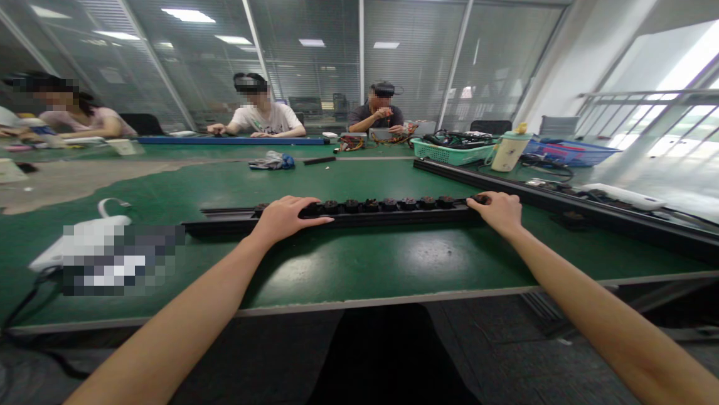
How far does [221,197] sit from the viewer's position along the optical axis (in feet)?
1.863

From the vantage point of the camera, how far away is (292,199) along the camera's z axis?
37.5 centimetres

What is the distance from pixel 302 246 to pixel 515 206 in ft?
1.357

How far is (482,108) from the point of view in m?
4.766

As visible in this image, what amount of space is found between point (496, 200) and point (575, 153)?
0.826 metres

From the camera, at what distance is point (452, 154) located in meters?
0.797

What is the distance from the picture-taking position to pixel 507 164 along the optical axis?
2.331 feet

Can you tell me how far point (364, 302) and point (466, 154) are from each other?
0.846m

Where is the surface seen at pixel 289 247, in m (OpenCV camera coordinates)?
(-0.126, 0.109, 0.366)

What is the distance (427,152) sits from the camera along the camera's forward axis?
34.44 inches

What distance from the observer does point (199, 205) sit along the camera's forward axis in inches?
20.60

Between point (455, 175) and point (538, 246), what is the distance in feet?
1.486

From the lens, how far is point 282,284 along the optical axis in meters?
0.295

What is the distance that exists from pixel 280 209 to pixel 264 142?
1.129 meters

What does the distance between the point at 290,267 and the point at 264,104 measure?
181.0 cm

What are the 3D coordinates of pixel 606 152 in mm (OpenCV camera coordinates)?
(1093, -295, 794)

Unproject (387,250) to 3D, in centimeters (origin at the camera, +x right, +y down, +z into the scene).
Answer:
(5.2, 11.5, 35.4)

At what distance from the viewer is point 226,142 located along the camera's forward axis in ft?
4.123
